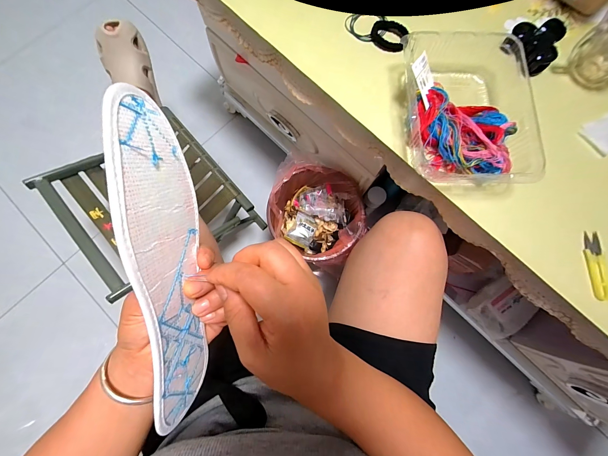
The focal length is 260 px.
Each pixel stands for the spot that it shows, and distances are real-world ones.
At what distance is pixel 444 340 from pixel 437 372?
0.580 feet

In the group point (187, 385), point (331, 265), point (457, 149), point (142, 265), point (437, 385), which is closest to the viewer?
point (142, 265)

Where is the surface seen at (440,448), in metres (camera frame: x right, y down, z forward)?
(0.126, 0.204, 0.241)

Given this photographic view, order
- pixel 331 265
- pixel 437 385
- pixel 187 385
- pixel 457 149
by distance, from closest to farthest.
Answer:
pixel 187 385 → pixel 457 149 → pixel 331 265 → pixel 437 385

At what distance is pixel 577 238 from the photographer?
38.0 cm

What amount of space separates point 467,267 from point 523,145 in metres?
0.363

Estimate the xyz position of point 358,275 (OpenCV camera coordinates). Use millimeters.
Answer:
(84, 74, 400)

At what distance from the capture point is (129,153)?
148 millimetres

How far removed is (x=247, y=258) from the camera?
190 millimetres

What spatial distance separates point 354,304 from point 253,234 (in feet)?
1.777

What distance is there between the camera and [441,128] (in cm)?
37.2

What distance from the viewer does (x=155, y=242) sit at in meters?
0.166

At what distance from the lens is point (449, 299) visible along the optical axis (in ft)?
2.384

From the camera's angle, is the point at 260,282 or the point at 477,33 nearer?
the point at 260,282

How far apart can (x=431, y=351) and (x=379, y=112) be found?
376 millimetres

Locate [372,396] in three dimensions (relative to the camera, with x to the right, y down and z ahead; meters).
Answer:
(0.059, 0.145, 0.225)

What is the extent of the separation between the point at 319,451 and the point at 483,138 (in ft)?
1.346

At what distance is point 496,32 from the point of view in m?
0.365

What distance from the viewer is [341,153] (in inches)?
24.40

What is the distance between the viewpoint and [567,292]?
398 millimetres

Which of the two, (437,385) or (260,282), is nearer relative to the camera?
(260,282)

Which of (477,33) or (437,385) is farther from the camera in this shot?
(437,385)

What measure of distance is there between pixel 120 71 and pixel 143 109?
63.4cm
